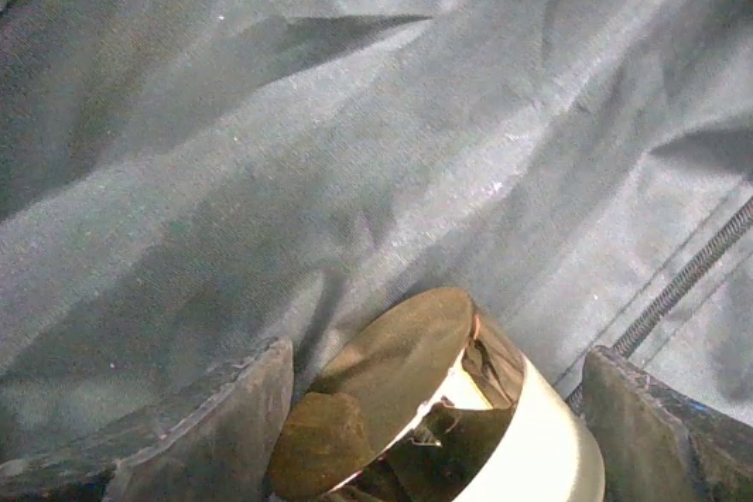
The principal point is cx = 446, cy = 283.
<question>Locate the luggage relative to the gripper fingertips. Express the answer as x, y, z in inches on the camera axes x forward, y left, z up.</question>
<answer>(0.8, -2.8, 2.2)</answer>
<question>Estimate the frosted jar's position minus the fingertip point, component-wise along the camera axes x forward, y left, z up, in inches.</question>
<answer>(-1.7, 0.0, -0.5)</answer>
